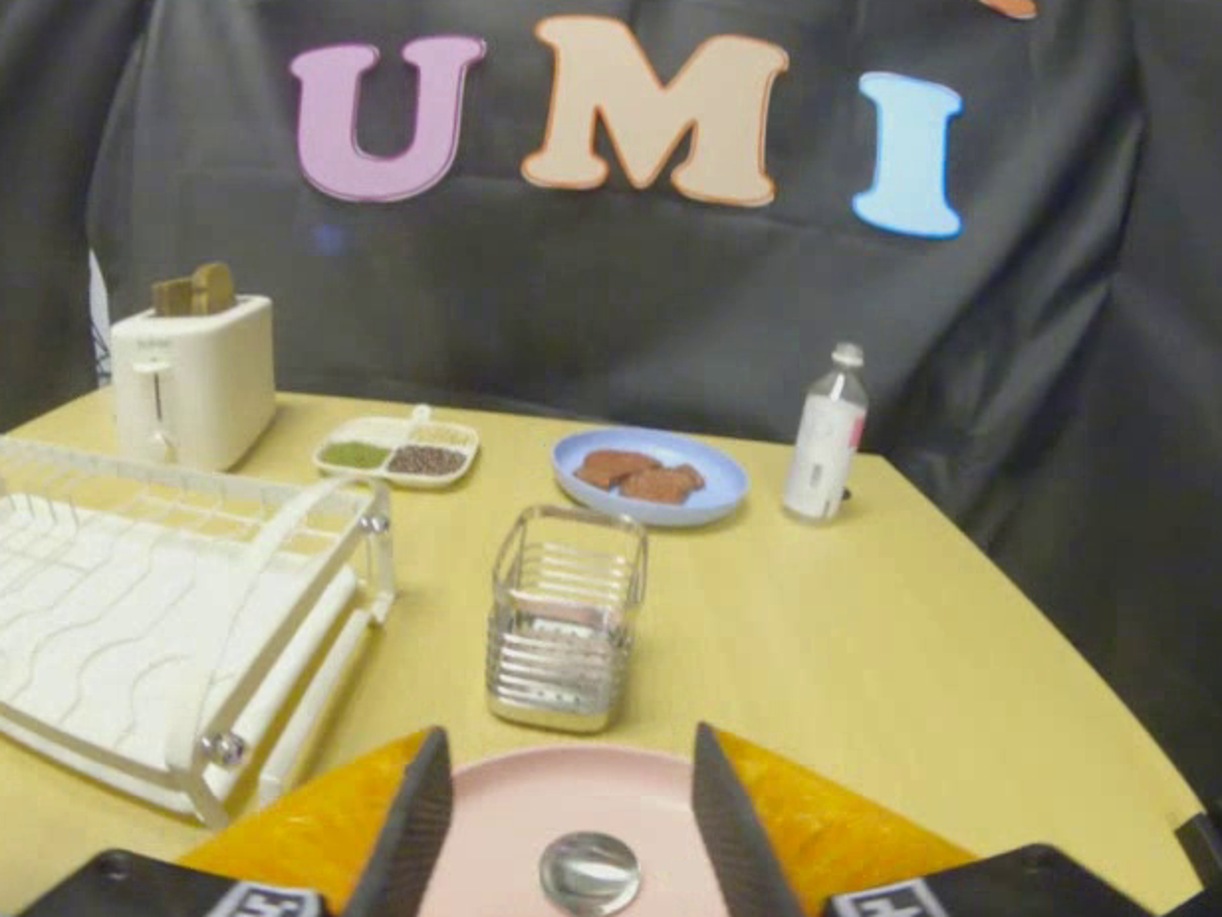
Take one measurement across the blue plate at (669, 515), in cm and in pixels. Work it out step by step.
Real size ≈ 21.1 cm
Edge pixels: (551, 461), (747, 493)
Apparent size = √((747 − 551)² + (493 − 461)²) = 199 px
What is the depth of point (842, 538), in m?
0.613
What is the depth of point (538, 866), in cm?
25.0
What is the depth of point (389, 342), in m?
0.942
